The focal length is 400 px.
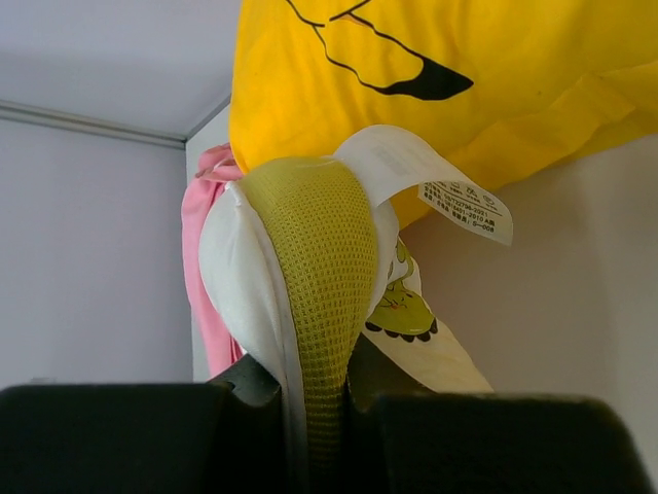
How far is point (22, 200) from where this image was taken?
2.679ft

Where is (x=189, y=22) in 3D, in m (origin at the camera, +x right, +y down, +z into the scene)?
(-0.212, -0.347, 0.607)

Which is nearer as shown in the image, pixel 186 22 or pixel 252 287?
pixel 252 287

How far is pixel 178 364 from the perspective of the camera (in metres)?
0.971

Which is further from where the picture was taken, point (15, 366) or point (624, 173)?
point (15, 366)

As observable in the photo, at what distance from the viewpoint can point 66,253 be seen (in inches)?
33.65

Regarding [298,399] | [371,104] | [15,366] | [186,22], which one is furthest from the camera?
[15,366]

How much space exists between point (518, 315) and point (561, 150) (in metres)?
0.151

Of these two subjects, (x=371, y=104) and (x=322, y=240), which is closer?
(x=322, y=240)

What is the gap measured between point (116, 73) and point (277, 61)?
22.68 inches

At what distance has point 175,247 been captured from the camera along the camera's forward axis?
1.001 metres

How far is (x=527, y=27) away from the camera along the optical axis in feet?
0.666

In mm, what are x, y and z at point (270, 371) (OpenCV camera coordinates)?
(-12, 25, 83)

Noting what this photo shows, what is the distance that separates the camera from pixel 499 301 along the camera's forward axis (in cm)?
35.9

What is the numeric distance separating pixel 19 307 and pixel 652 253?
995 mm

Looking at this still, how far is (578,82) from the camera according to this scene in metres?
0.218

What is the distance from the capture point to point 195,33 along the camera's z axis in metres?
0.632

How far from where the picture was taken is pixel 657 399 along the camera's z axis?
273mm

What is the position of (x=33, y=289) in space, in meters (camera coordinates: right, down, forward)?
(-0.603, 0.080, 0.812)

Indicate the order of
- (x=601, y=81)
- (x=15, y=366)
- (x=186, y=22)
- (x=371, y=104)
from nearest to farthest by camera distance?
1. (x=601, y=81)
2. (x=371, y=104)
3. (x=186, y=22)
4. (x=15, y=366)

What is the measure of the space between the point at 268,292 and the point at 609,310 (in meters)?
0.303

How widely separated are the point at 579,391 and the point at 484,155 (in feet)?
0.646

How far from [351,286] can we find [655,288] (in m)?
0.285
